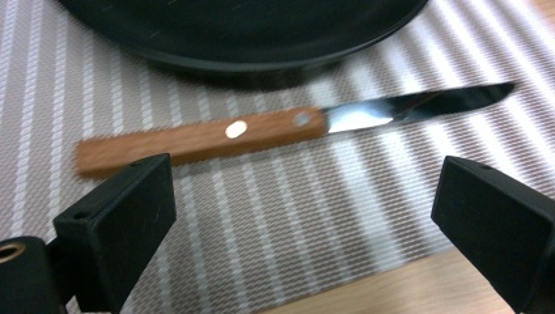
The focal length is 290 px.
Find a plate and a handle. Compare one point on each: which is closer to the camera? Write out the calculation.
Plate: at (229, 35), depth ≈ 13.8 cm
Handle: at (225, 138), depth ≈ 11.4 cm
Comparison: 11.4 < 13.8
Answer: handle
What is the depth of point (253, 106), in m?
0.13
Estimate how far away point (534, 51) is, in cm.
15.3
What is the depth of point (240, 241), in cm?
10.8
